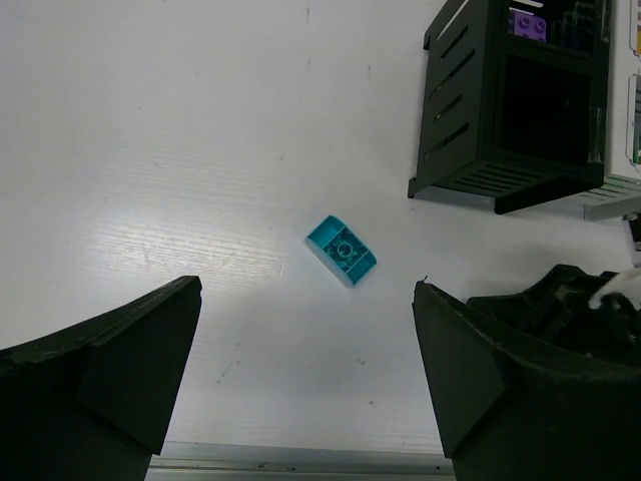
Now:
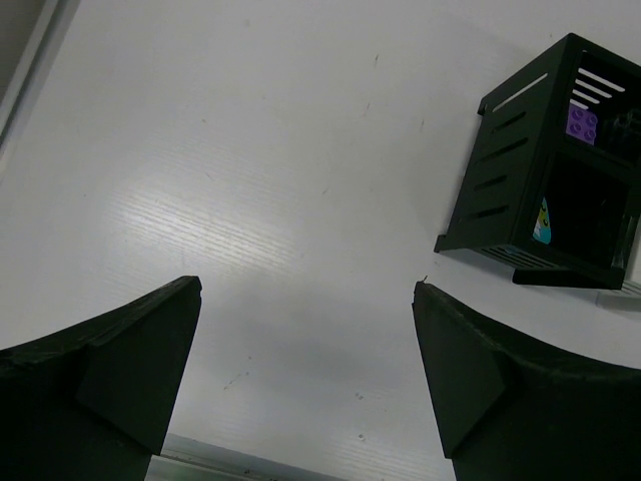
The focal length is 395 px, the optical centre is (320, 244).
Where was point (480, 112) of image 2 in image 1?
[425, 47]
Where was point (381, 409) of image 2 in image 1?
[386, 370]
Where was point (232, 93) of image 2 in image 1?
[164, 75]
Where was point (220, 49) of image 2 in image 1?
[142, 31]
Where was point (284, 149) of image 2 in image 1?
[231, 122]
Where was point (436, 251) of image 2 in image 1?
[410, 196]
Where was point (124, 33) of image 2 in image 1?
[34, 32]
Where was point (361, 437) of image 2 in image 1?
[371, 403]
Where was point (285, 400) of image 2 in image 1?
[284, 381]
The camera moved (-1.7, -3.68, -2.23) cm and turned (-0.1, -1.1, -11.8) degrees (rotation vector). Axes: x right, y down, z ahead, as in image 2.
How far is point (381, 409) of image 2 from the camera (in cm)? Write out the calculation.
Match in image 1: (386, 370)
Lens distortion: small
Corrected for the turn = (386, 370) rotated by (0.1, 1.1, 11.8) degrees = (367, 381)
Disparity in y = 381 - 409 = -28 px
Pixels from centre = 381 - 244 = 137 px
Depth = (focal length · move down - pixels from centre · move ahead) / disparity = (395 · (-3.68) - 137 · (-2.23)) / (-28) = (-1453.6 - (-305.51)) / (-28) = -1148.09 / (-28) = 41.0 cm
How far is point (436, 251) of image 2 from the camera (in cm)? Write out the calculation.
Match in image 1: (410, 196)
Lens distortion: small
Corrected for the turn = (410, 196) rotated by (0.1, 1.1, 11.8) degrees = (426, 215)
Disparity in y = 215 - 251 = -36 px
Pixels from centre = 215 - 244 = -29 px
Depth = (focal length · move down - pixels from centre · move ahead) / disparity = (395 · (-3.68) - (-29) · (-2.23)) / (-36) = (-1453.6 - 64.67) / (-36) = -1518.27 / (-36) = 42.2 cm
